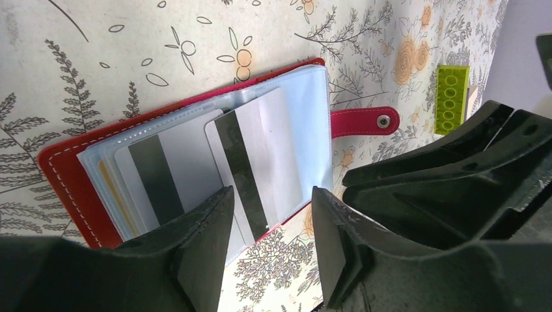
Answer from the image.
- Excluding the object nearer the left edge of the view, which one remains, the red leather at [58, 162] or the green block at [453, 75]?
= the green block
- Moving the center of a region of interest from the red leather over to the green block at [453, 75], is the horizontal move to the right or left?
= right
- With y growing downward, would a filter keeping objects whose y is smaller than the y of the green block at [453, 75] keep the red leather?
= no
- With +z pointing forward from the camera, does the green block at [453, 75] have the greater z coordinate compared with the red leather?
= yes
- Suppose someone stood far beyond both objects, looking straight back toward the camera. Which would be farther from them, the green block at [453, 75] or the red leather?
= the red leather
